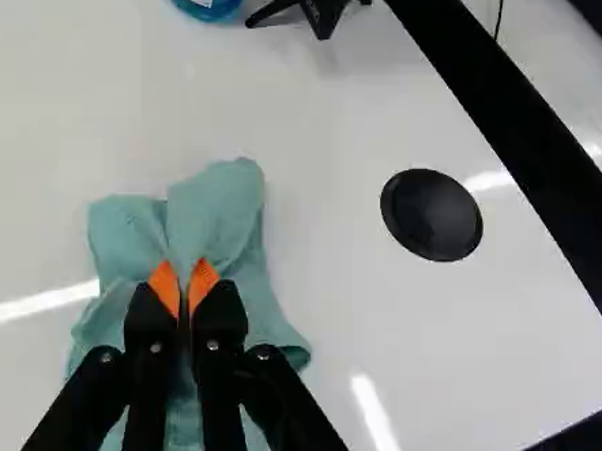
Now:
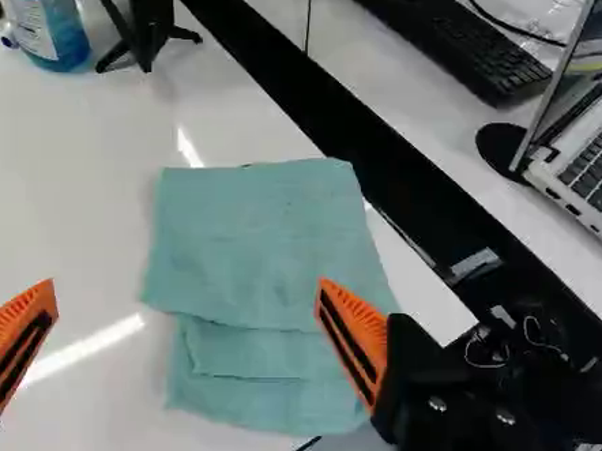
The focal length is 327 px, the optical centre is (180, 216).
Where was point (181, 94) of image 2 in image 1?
[342, 69]
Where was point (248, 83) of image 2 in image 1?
[425, 67]
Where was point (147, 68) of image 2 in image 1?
[323, 36]
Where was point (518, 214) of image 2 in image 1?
out of view
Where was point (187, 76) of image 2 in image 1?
[351, 47]
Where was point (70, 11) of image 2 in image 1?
out of view
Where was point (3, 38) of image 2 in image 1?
out of view
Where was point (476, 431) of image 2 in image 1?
on the gripper
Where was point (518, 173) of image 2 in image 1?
out of view
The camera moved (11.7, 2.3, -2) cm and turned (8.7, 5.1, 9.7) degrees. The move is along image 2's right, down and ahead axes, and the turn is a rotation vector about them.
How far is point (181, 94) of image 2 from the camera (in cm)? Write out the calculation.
In image 1: (342, 69)
Lens distortion: small
Without the rotation = (342, 69) rotated by (-8.7, -5.1, -9.7) degrees = (279, 109)
Parallax in x = 279 - 181 = 98 px
Pixels from centre = 279 - 180 = 99 px
Depth = (focal length * move right - pixels from centre * move ahead) / parallax = (327 * 11.7 - 99 * (-2)) / 98 = (3825.9 - (-198)) / 98 = 4023.9 / 98 = 41.1 cm
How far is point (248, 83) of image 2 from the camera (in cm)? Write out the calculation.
In image 1: (425, 67)
Lens distortion: small
Without the rotation = (425, 67) rotated by (-8.7, -5.1, -9.7) degrees = (349, 98)
Parallax in x = 349 - 248 = 101 px
Pixels from centre = 349 - 180 = 169 px
Depth = (focal length * move right - pixels from centre * move ahead) / parallax = (327 * 11.7 - 169 * (-2)) / 101 = (3825.9 - (-338)) / 101 = 4163.9 / 101 = 41.2 cm
